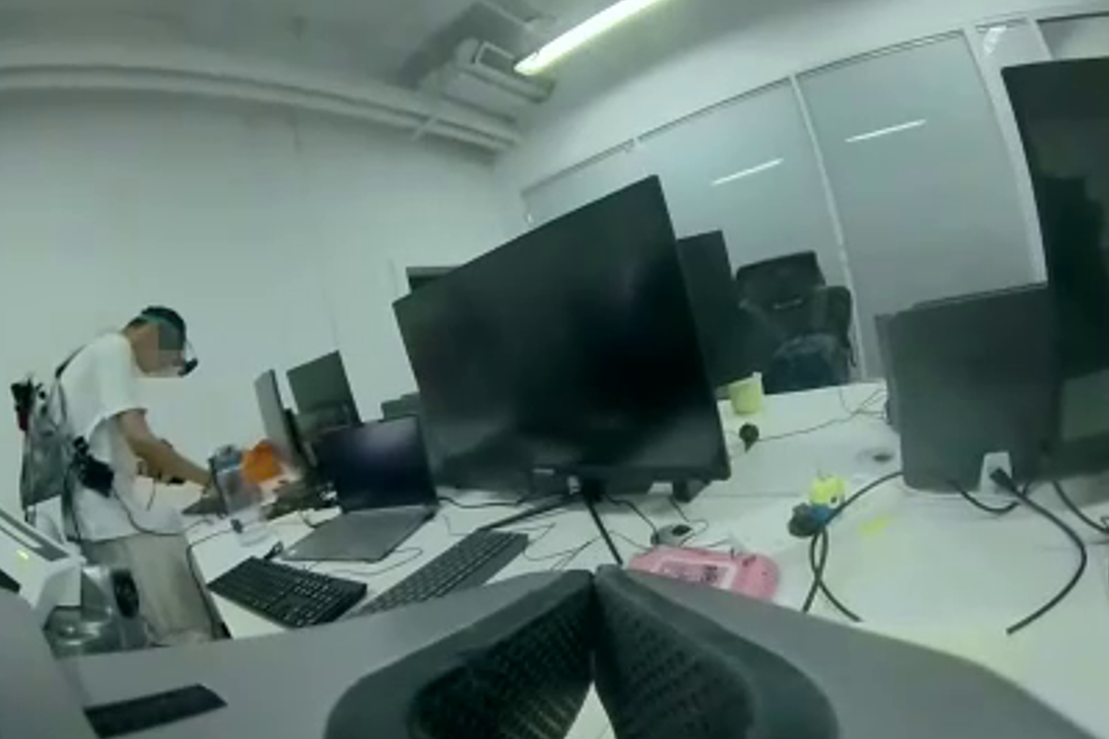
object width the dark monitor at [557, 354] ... 376 millimetres.
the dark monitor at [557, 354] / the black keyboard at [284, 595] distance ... 629 millimetres.
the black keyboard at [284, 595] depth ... 578 millimetres.
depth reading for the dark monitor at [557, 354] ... 611 millimetres.
